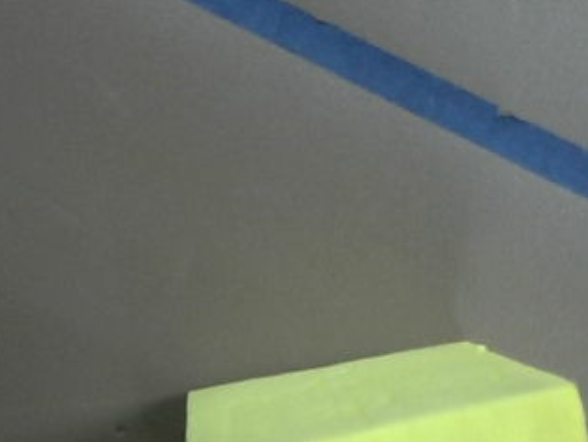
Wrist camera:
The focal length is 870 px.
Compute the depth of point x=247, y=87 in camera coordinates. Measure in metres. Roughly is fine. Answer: 0.19 metres, roughly.
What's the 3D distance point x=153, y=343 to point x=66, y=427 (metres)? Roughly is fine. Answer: I get 0.03 metres.
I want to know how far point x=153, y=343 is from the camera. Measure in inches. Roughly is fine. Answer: The camera is 8 inches from point x=153, y=343.
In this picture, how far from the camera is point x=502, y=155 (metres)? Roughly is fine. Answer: About 0.20 metres.
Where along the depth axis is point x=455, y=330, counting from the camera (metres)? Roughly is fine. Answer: Its depth is about 0.20 metres.
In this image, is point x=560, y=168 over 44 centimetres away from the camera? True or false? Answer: false
